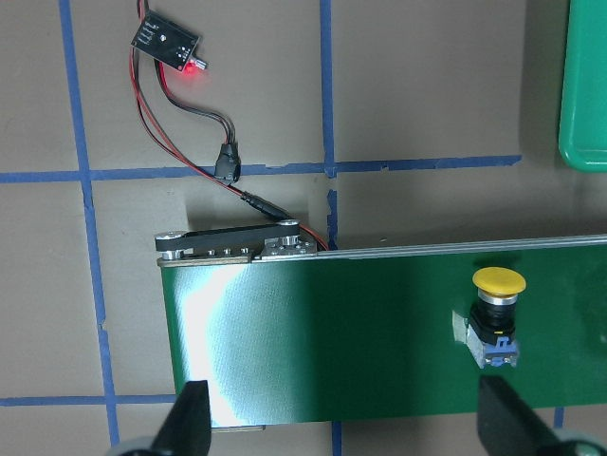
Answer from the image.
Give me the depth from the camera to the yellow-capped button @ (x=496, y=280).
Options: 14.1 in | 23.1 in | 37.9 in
14.1 in
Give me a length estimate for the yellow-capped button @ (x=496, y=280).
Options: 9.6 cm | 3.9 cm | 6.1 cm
3.9 cm
